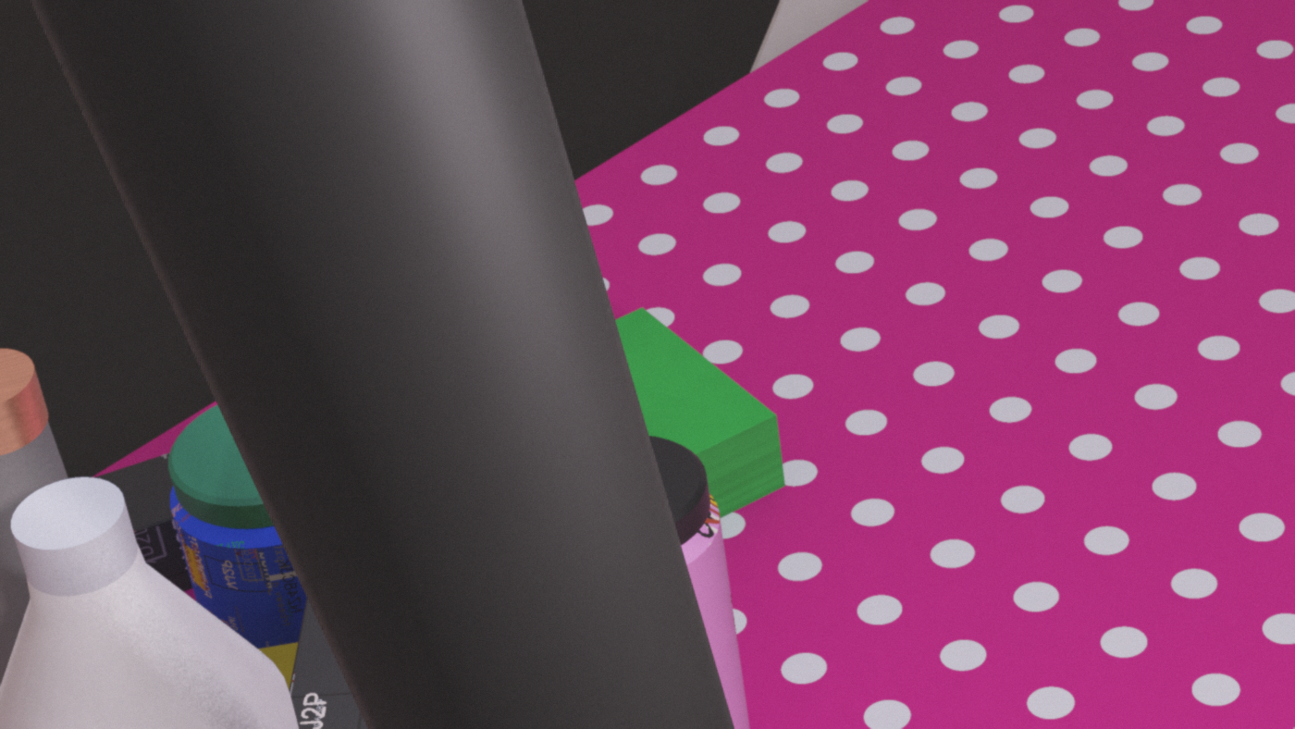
Of the two, pixel (193,7) and pixel (783,484), the farther is pixel (783,484).
Between pixel (161,562) and pixel (839,10), the one lying at greater depth is pixel (839,10).
Pixel (790,381) appears at a camera distance of 1.3 m.
Straight-line distance, pixel (571,636) to pixel (790,381): 0.8 m.
Pixel (571,636) lies at roughly 0.5 m from the camera.
Pixel (1016,400) is at a depth of 1.3 m.
